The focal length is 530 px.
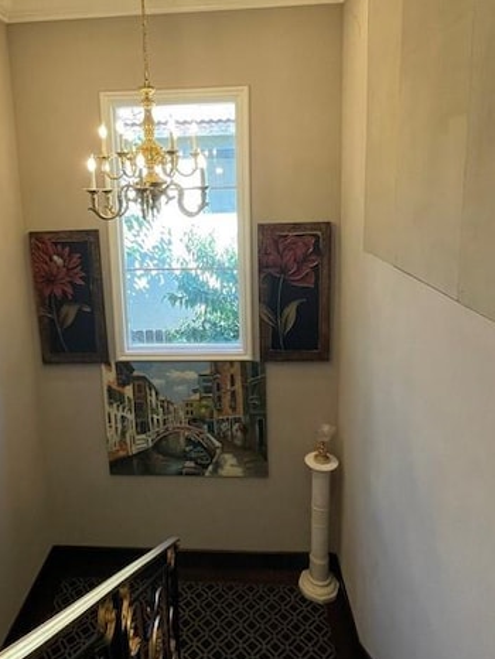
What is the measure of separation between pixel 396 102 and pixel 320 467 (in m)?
2.26

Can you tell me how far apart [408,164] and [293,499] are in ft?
8.71

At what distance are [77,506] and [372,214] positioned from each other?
116 inches

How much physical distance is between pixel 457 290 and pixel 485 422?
14.4 inches

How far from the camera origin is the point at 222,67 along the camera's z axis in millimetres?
3076

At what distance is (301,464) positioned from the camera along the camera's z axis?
151 inches

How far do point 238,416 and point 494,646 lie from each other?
222 centimetres

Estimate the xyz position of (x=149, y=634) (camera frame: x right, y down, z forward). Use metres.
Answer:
(-0.40, 1.18, 2.25)

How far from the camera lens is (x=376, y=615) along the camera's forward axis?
2.91m

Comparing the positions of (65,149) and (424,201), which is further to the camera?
(65,149)

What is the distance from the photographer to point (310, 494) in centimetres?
390

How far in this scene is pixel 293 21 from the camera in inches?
118

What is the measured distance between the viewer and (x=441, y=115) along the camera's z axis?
63.5 inches

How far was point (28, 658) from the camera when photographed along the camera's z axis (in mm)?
1108

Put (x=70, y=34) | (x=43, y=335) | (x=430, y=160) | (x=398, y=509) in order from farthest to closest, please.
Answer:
1. (x=43, y=335)
2. (x=70, y=34)
3. (x=398, y=509)
4. (x=430, y=160)

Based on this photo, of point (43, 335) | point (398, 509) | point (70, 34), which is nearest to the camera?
point (398, 509)

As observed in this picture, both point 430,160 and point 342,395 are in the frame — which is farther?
point 342,395

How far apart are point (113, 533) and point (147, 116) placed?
3064mm

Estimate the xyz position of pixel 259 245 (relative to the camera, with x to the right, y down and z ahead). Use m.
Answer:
(0.07, -0.55, 3.36)

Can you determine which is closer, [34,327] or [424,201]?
[424,201]

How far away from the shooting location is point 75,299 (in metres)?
3.46

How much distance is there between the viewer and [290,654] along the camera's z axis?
3.32m

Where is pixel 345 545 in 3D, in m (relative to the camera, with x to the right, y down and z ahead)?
(0.60, 1.33, 3.65)
